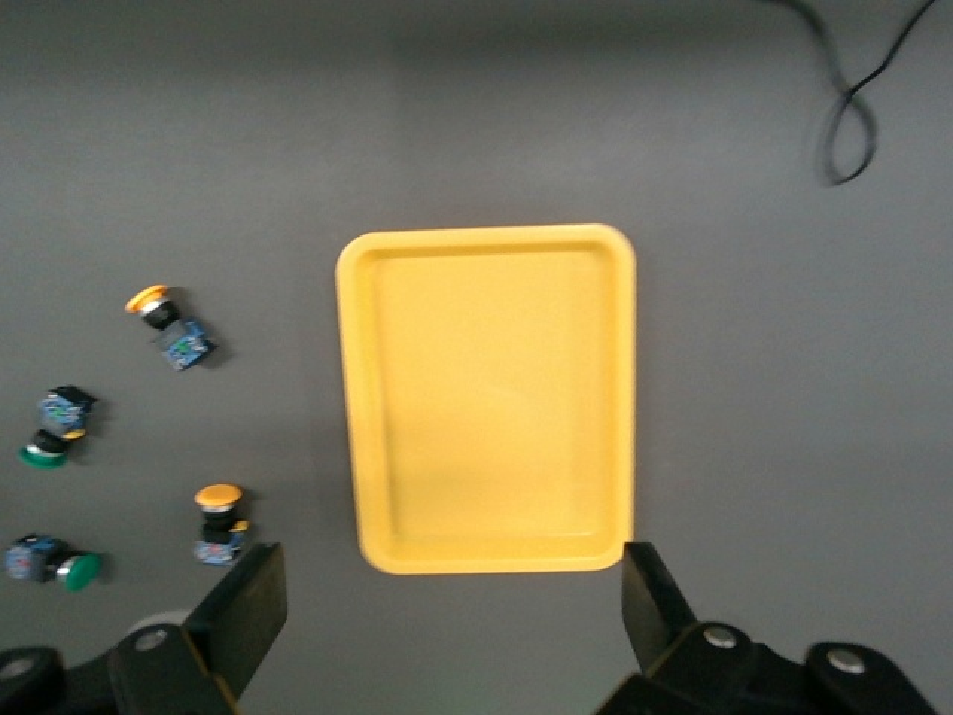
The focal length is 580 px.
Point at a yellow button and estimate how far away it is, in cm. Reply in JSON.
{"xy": [216, 495], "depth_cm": 57.9}
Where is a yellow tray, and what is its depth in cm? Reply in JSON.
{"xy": [487, 338], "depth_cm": 55.5}
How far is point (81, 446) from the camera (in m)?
0.60
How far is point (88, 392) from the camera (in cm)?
58.6
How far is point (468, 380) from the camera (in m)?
0.56
